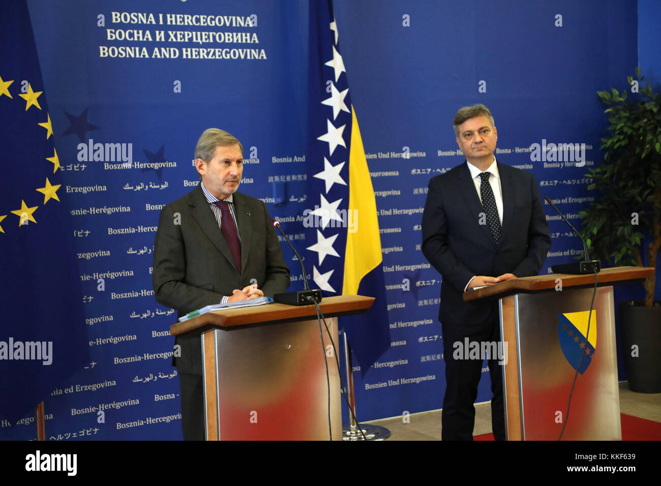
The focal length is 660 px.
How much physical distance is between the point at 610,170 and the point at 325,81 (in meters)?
2.53

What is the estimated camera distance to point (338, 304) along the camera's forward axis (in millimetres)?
2490

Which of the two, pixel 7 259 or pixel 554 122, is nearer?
pixel 7 259

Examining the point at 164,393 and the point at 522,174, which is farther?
the point at 164,393

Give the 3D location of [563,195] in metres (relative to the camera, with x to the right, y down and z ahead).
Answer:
(1.93, -0.40, 5.52)

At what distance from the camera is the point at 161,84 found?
4.18 meters

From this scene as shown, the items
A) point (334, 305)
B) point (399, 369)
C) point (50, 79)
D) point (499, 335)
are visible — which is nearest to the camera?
point (334, 305)

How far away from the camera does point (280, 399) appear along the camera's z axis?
2.57 metres

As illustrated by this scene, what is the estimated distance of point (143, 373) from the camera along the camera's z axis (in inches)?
164

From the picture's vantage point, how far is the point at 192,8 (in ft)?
14.0

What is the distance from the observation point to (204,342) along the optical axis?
8.16 ft

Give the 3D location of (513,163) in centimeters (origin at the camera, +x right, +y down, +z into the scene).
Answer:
(146, -64, 530)

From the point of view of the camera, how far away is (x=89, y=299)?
13.1 feet

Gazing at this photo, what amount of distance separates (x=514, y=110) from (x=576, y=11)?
1.05 meters

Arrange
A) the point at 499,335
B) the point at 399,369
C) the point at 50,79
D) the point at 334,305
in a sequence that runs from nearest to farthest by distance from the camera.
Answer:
the point at 334,305 < the point at 499,335 < the point at 50,79 < the point at 399,369

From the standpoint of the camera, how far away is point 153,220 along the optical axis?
4.19m

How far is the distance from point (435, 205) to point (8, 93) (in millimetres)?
2274

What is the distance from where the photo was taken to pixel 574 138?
5543 mm

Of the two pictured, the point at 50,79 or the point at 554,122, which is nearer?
the point at 50,79

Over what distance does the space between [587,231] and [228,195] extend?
3.43m

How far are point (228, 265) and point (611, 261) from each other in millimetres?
3841

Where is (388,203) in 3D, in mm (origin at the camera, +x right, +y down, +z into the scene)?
(428, -290, 4887)
